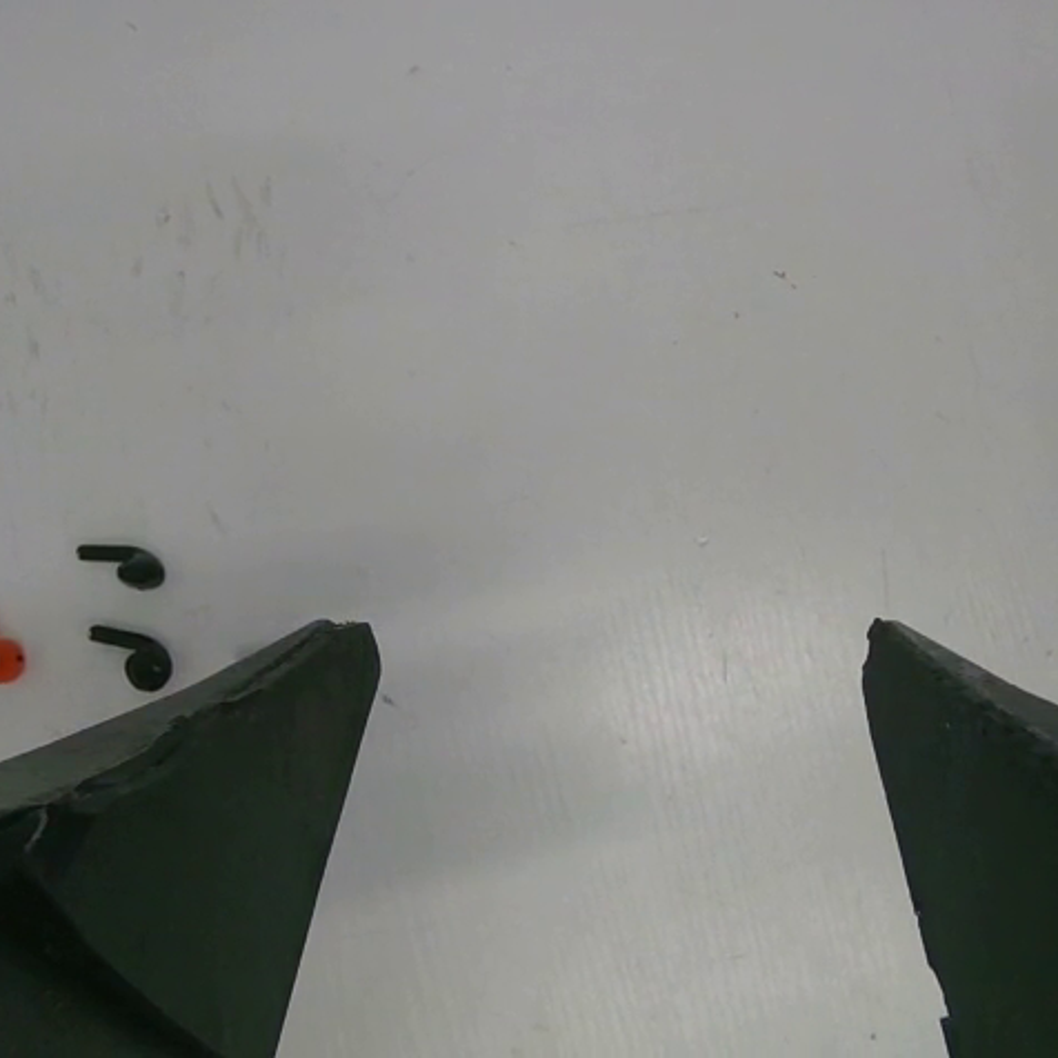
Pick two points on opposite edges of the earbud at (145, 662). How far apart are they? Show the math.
Physical size ≈ 2.7 cm
Endpoints: (113, 627), (163, 683)
Apparent size = √((163 − 113)² + (683 − 627)²) = 75 px
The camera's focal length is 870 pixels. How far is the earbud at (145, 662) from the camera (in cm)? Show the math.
Depth = focal length × physical size ÷ apparent size = 870 × 2.7 ÷ 75 = 31.3 cm
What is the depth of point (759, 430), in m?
0.359
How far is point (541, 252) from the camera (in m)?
0.356
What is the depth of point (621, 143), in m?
0.369
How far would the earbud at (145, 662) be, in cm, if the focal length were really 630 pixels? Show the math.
Depth = focal length × physical size ÷ apparent size = 630 × 2.7 ÷ 75 = 22.7 cm
